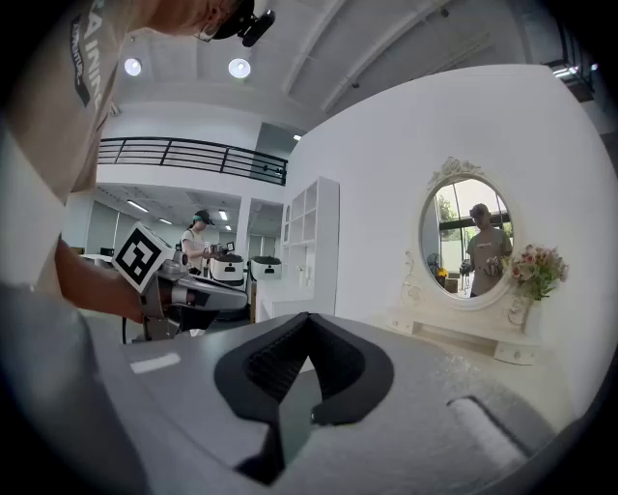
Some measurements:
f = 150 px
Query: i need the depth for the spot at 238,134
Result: About 2.374m.
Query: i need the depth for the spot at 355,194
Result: About 1.098m.
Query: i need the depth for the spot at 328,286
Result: About 1.196m.
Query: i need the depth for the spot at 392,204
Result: About 0.834m.
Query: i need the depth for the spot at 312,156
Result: About 1.672m.
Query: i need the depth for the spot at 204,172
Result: About 2.045m.
